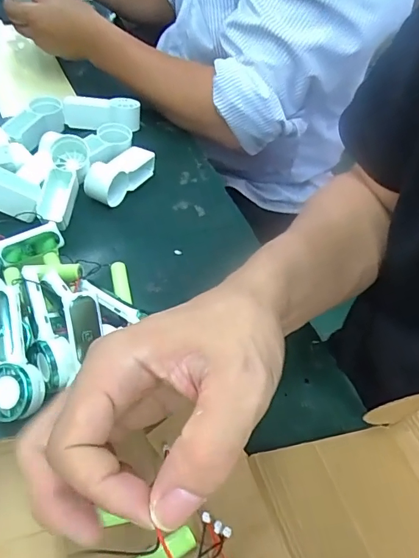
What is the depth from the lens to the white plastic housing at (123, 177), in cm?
48.6
